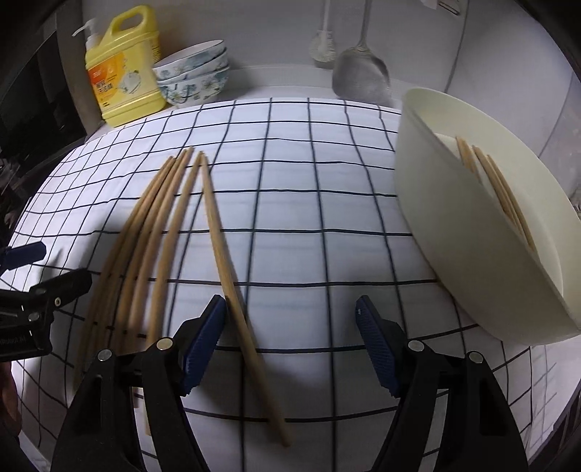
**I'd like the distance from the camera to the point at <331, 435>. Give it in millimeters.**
83

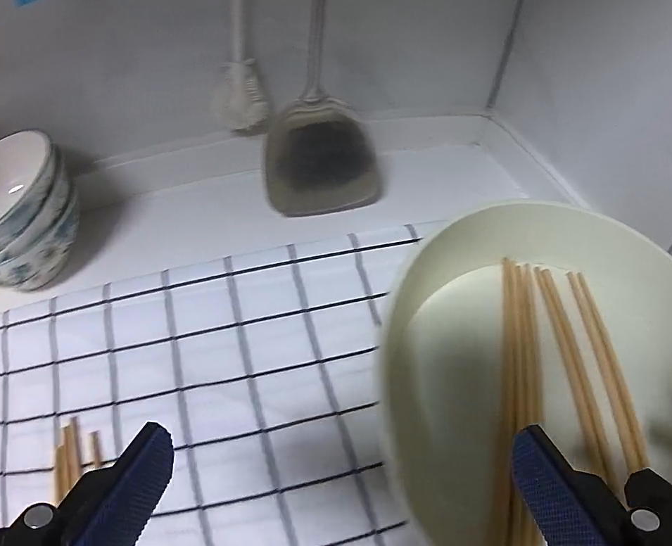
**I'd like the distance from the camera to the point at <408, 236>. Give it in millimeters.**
332

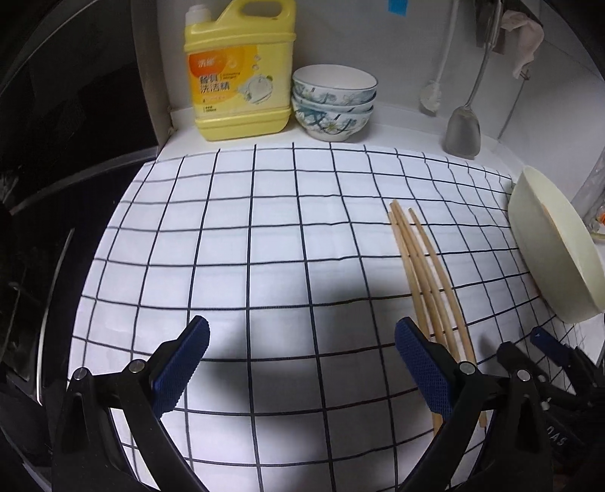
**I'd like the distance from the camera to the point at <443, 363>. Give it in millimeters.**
67

